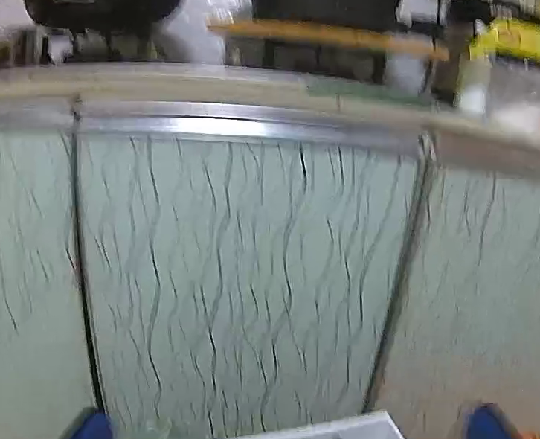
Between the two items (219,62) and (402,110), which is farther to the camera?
(219,62)

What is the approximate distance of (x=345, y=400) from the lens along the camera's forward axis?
0.70 m

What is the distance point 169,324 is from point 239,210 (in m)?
0.20

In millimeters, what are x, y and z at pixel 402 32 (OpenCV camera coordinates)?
(233, -345, 756)

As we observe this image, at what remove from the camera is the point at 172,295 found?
2.059 feet

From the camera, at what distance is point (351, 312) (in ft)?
2.12

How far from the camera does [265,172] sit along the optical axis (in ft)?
1.88

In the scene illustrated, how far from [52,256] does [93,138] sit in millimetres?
180

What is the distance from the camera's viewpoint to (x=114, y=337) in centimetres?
64.7

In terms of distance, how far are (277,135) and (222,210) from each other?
11.9cm

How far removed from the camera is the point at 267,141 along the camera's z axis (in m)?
0.56

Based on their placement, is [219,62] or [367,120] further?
[219,62]

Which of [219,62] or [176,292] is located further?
[219,62]

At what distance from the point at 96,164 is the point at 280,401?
0.46 metres

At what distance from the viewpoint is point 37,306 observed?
62.2 cm

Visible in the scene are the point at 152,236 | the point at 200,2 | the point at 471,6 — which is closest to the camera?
the point at 152,236

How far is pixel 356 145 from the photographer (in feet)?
1.85

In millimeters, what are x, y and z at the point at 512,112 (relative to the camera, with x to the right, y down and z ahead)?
(356, -171, 602)

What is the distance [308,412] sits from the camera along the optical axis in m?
0.71

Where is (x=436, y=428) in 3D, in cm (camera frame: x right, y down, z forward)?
(30.2, 36.8, 72.1)

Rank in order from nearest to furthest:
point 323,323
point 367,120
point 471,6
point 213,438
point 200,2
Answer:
point 367,120 → point 323,323 → point 213,438 → point 471,6 → point 200,2

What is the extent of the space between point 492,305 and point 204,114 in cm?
50.1

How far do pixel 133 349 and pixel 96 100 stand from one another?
368 mm
